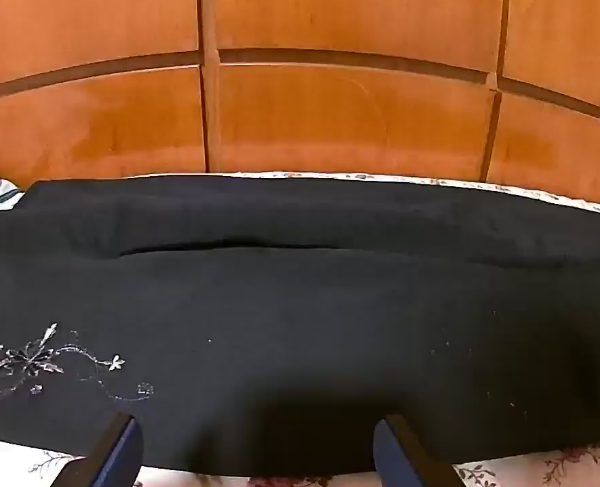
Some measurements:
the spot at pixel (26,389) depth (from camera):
20 cm
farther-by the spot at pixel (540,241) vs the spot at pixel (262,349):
13 cm
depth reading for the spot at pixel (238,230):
34 cm
